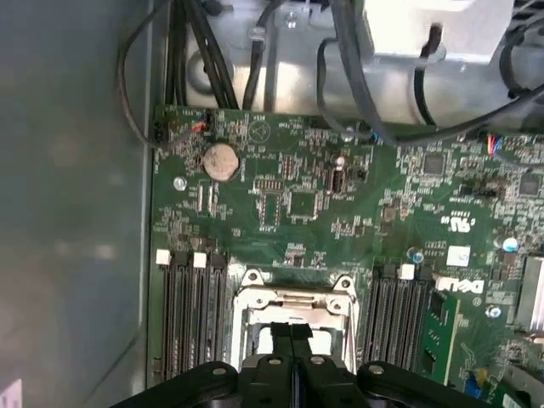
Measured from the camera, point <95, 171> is fourteen centimetres away.
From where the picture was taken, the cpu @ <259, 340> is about twenty centimetres away.
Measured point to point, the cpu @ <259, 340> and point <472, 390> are fourteen centimetres apart.
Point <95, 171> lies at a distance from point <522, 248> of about twenty-four centimetres.
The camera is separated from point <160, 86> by twenty centimetres.
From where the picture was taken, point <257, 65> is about twenty centimetres away.
